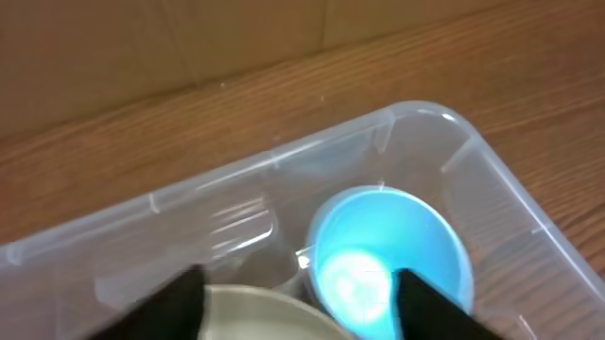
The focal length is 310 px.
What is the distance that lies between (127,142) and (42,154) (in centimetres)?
8.0

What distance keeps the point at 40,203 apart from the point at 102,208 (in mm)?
57

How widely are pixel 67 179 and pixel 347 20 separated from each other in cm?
31.4

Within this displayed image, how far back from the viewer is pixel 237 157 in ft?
0.941

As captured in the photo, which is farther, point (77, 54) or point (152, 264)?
point (77, 54)

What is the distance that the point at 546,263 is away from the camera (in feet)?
0.388

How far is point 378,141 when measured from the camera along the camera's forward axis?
0.144 metres

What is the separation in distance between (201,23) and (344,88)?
151mm

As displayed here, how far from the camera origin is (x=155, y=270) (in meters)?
0.152

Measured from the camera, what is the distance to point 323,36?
13.02 inches

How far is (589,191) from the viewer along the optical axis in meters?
0.268

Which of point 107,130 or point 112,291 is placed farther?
point 107,130

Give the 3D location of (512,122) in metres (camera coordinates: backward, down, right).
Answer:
(-0.303, -0.048, 0.208)

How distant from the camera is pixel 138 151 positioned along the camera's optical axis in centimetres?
29.1

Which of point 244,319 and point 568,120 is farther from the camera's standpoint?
point 568,120

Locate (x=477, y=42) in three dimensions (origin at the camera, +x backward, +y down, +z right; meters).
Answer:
(-0.357, -0.151, 0.204)

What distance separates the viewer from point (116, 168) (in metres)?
0.283

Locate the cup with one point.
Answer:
(383, 250)
